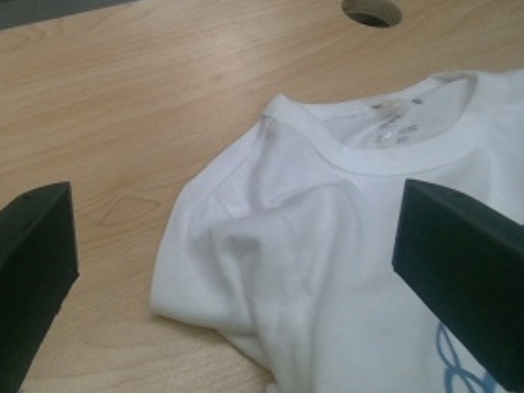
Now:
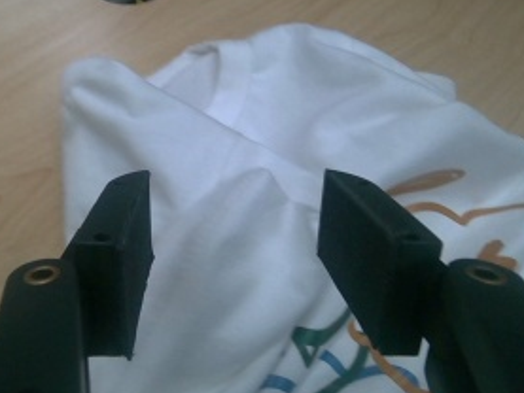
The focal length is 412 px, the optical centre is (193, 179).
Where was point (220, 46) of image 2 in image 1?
[478, 74]
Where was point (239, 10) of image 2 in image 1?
[476, 47]
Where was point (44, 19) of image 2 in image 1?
[302, 27]
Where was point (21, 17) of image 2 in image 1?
[284, 23]
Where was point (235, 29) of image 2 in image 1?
[472, 64]
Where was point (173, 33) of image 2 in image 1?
[413, 57]
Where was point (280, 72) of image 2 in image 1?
out of view
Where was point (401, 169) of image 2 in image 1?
out of view
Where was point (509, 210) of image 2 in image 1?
out of view
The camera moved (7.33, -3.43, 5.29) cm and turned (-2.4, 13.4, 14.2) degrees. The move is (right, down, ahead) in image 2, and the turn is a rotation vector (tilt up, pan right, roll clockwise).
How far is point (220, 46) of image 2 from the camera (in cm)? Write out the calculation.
In image 1: (478, 74)
Lens distortion: small
With the camera's turn undone = (478, 74) rotated by (2.4, -13.4, -14.2) degrees = (326, 19)
Shift in x = 326 - 220 = 106 px
Pixels from centre = 326 - 193 = 133 px
Depth = (focal length * move right - pixels from centre * move ahead) / shift = (412 * 7.33 - 133 * 5.29) / 106 = (3019.96 - 703.57) / 106 = 2316.39 / 106 = 21.9 cm
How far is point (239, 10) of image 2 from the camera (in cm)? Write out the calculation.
In image 1: (476, 47)
Lens distortion: small
With the camera's turn undone = (476, 47) rotated by (2.4, -13.4, -14.2) degrees = (319, -5)
Shift in x = 319 - 239 = 80 px
Pixels from centre = 319 - 193 = 126 px
Depth = (focal length * move right - pixels from centre * move ahead) / shift = (412 * 7.33 - 126 * 5.29) / 80 = (3019.96 - 666.54) / 80 = 2353.42 / 80 = 29.4 cm
